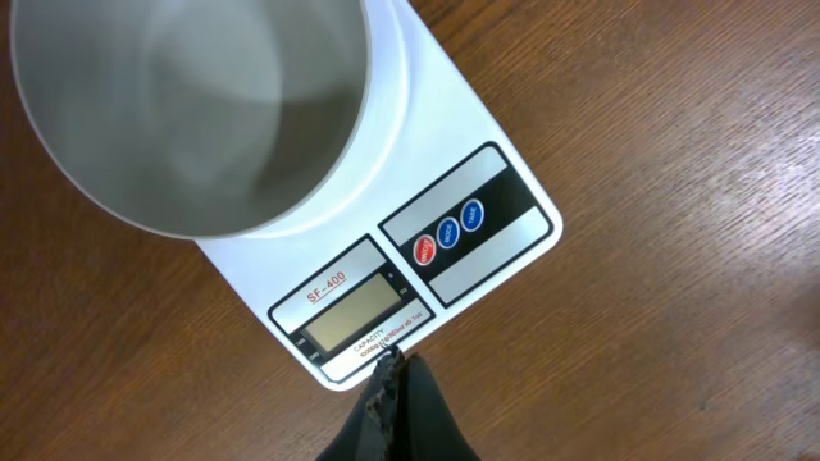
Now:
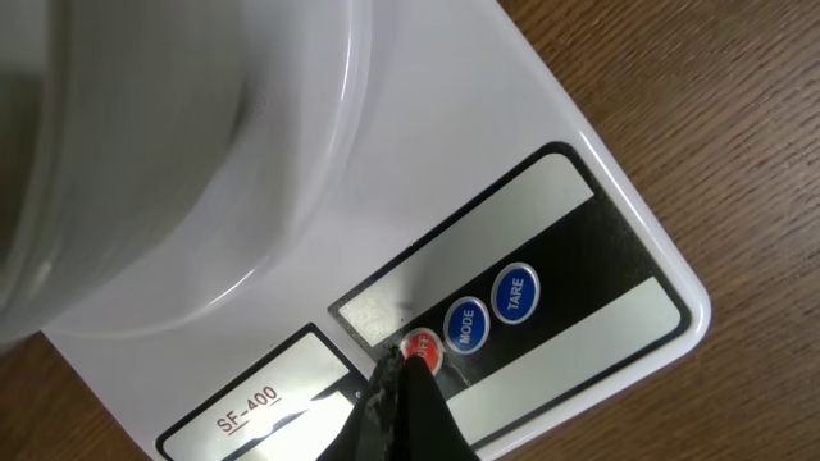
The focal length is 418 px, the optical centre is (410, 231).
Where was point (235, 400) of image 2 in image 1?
[319, 281]
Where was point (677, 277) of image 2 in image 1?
[546, 206]
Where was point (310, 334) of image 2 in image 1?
[366, 240]
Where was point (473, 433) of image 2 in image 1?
[448, 296]
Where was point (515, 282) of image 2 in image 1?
[472, 209]
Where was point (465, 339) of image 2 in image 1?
[447, 240]
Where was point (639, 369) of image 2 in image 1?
[531, 254]
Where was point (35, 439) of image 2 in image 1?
[157, 335]
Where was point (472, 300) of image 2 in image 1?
[451, 218]
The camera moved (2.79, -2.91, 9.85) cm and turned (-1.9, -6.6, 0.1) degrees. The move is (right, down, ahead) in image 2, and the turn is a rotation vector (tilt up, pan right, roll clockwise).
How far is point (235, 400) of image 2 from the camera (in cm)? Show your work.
Match in image 1: (319, 281)
Lens distortion: small
Corrected for the turn = (319, 281) rotated by (1.9, 6.6, -0.1) degrees = (369, 266)
Shift in x = 369 − 235 = 134 px
Pixels from centre = 369 − 410 = -41 px
Depth = (focal length × move right − pixels from centre × move ahead) / shift = (418 × 2.79 − (-41) × 9.85) / 134 = (1166.22 − (-403.85)) / 134 = 1570.07 / 134 = 11.7 cm
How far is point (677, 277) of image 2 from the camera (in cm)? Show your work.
Match in image 1: (546, 206)
Lens distortion: small
Corrected for the turn = (546, 206) rotated by (1.9, 6.6, -0.1) degrees = (602, 190)
Shift in y = 190 − 277 = -87 px
Pixels from centre = 190 − 231 = -41 px
Depth = (focal length × move down − pixels from centre × move ahead) / shift = (418 × (-2.91) − (-41) × 9.85) / (-87) = (-1216.38 − (-403.85)) / (-87) = -812.53 / (-87) = 9.3 cm
